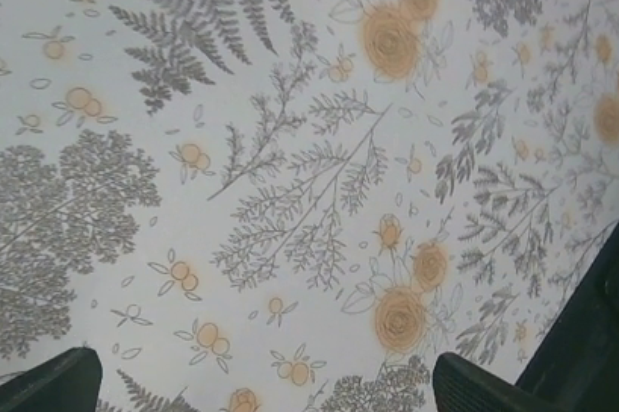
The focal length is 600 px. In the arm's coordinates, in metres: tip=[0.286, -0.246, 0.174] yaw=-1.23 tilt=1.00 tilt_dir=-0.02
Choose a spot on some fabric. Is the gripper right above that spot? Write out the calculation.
Fabric: pixel (280, 164)
Going straight down, the gripper lands at: (111, 336)
Offset right in the picture: about 0.092 m
Offset up in the picture: about 0.094 m
Picture right, in the arm's axes = (cos(yaw), sin(yaw)) = (cos(-1.23), sin(-1.23)) = (0.334, -0.942)
Picture up, in the arm's axes = (-sin(yaw), cos(yaw)) = (0.942, 0.334)
Move = offset right * picture right + offset up * picture up = 0.092 * (0.334, -0.942) + 0.094 * (0.942, 0.334) = (0.119, -0.055) m
New position = tip + move = (0.286, -0.246) + (0.119, -0.055) = (0.405, -0.301) m
Length of the move = sqrt(0.119^2 + (-0.055)^2) = 0.131 m
Lined up (within 0.02 m)? 0.131 >= 0.02, so no
